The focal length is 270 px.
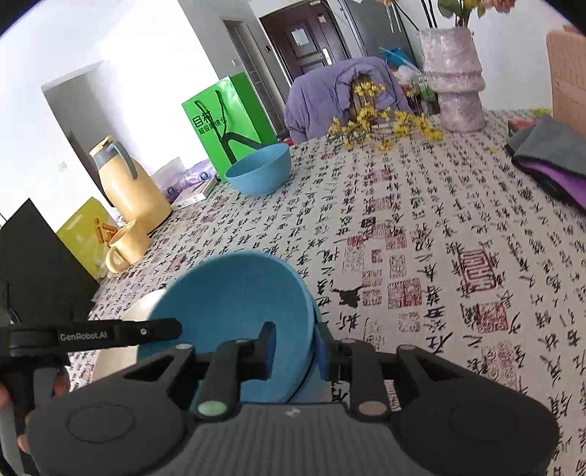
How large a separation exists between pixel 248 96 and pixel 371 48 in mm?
2613

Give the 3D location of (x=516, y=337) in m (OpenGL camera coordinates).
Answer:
(0.190, -0.063, -0.168)

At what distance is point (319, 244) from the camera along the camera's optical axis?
0.367m

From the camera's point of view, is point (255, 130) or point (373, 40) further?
point (373, 40)

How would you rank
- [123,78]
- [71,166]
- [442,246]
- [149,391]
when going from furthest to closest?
[123,78], [71,166], [442,246], [149,391]

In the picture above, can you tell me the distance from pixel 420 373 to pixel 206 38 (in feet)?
10.998

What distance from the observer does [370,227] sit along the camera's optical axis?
0.350m

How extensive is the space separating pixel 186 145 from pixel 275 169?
3.041 metres

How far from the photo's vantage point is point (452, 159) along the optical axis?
1.290 feet

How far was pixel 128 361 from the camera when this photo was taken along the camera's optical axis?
1.091ft

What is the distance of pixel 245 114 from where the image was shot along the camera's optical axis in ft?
1.930

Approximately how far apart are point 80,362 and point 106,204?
2.788m

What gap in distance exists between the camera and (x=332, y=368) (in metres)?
0.092

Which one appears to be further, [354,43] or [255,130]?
[354,43]

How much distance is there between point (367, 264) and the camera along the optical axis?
306 millimetres

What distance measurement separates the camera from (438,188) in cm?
35.2

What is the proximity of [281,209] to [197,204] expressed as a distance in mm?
333

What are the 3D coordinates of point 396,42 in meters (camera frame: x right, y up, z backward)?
(1.071, 2.333, -1.994)

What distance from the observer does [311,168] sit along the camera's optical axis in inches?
22.60

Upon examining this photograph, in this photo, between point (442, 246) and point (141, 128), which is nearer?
point (442, 246)

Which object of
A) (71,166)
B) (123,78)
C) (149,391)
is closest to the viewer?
(149,391)

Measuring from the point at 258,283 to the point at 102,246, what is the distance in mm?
736

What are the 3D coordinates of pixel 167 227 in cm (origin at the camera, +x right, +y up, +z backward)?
(-34.3, 10.0, -67.6)
